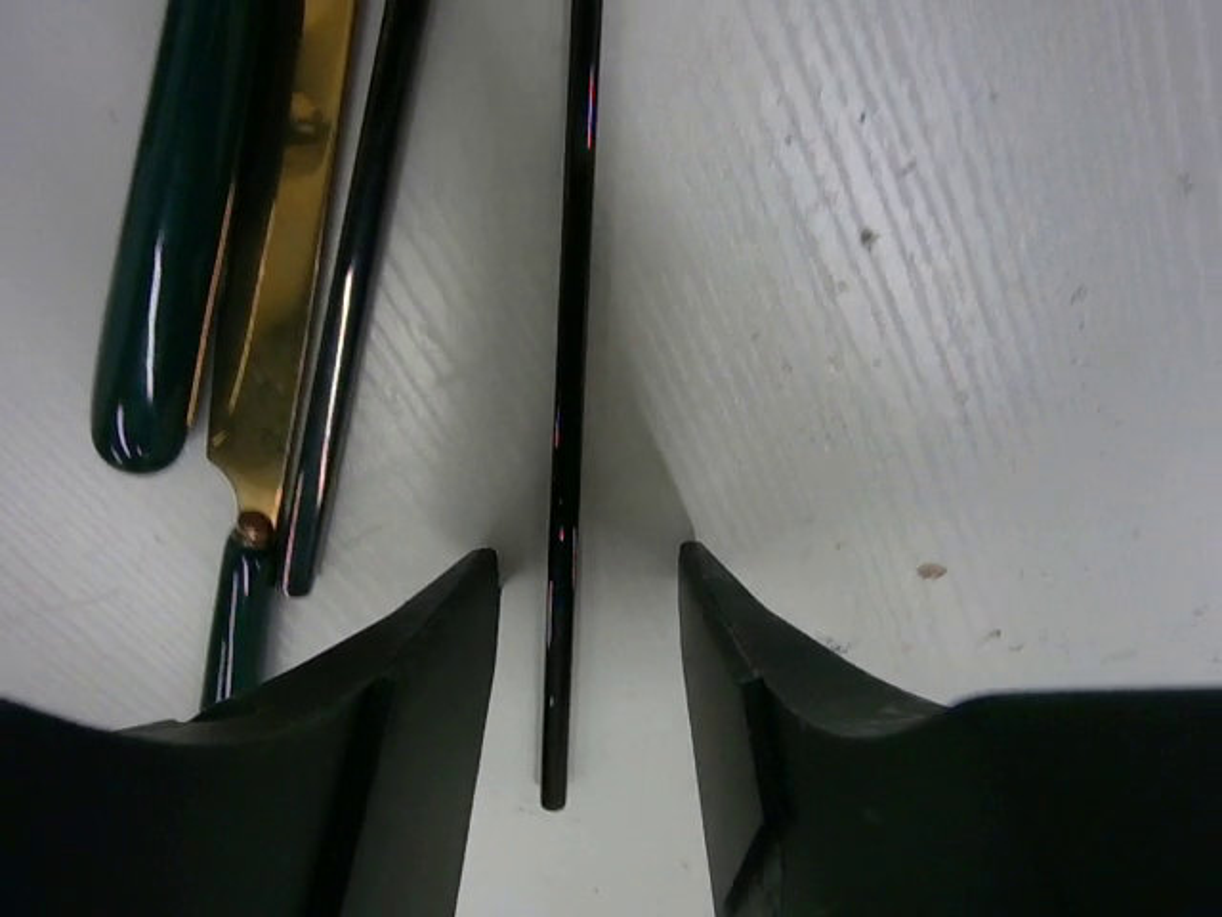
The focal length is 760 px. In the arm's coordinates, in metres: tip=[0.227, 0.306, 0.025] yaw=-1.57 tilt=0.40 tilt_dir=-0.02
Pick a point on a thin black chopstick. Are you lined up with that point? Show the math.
Thin black chopstick: pixel (566, 549)
Spot straight below the gripper: (588, 561)
Gap right in the picture ≈ -0.004 m
Gap up in the picture ≈ 0.004 m
Picture right, in the arm's axes = (cos(yaw), sin(yaw)) = (cos(-1.57), sin(-1.57)) = (0.001, -1.000)
Picture up, in the arm's axes = (-sin(yaw), cos(yaw)) = (1.000, 0.001)
Move = gap right × picture right + gap up × picture up = -0.004 × (0.001, -1.000) + 0.004 × (1.000, 0.001) = (0.004, 0.004) m
Goal = tip + move = (0.227, 0.306) + (0.004, 0.004) = (0.231, 0.310) m
Length of the move = √(0.004² + 0.004²) = 0.006 m
Lined up (within 0.02 m)? 0.006 < 0.02, so yes
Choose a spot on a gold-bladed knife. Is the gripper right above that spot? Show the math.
Gold-bladed knife: pixel (281, 195)
Spot straight below the gripper: (588, 561)
Gap right in the picture ≈ -0.045 m
Gap up in the picture ≈ 0.070 m
Picture right, in the arm's axes = (cos(yaw), sin(yaw)) = (cos(-1.57), sin(-1.57)) = (0.001, -1.000)
Picture up, in the arm's axes = (-sin(yaw), cos(yaw)) = (1.000, 0.001)
Move = gap right × picture right + gap up × picture up = -0.045 × (0.001, -1.000) + 0.070 × (1.000, 0.001) = (0.070, 0.045) m
Goal = tip + move = (0.227, 0.306) + (0.070, 0.045) = (0.297, 0.351) m
Length of the move = √(0.070² + 0.045²) = 0.083 m
Lined up (within 0.02 m)? 0.083 ≥ 0.02, so no
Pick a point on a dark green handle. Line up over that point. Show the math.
Dark green handle: pixel (172, 234)
Spot straight below the gripper: (588, 561)
Gap right in the picture ≈ -0.060 m
Gap up in the picture ≈ 0.065 m
Picture right, in the arm's axes = (cos(yaw), sin(yaw)) = (cos(-1.57), sin(-1.57)) = (0.001, -1.000)
Picture up, in the arm's axes = (-sin(yaw), cos(yaw)) = (1.000, 0.001)
Move = gap right × picture right + gap up × picture up = -0.060 × (0.001, -1.000) + 0.065 × (1.000, 0.001) = (0.065, 0.060) m
Goal = tip + move = (0.227, 0.306) + (0.065, 0.060) = (0.292, 0.366) m
Length of the move = √(0.065² + 0.060²) = 0.088 m
Lined up before moving (within 0.02 m)? 0.088 ≥ 0.02, so no
